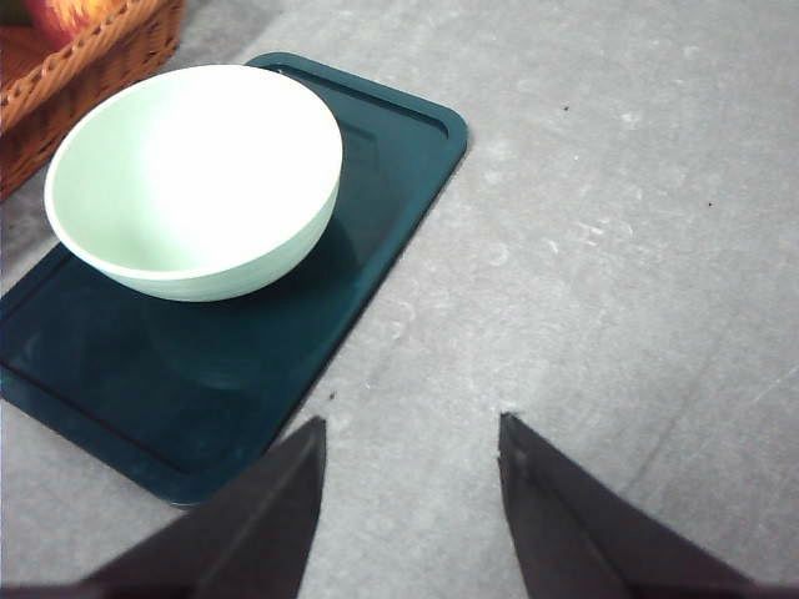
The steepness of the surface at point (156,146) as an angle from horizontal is 62 degrees.
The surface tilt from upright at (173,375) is 89 degrees.
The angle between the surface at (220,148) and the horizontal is 54 degrees.
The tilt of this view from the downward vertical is 31 degrees.
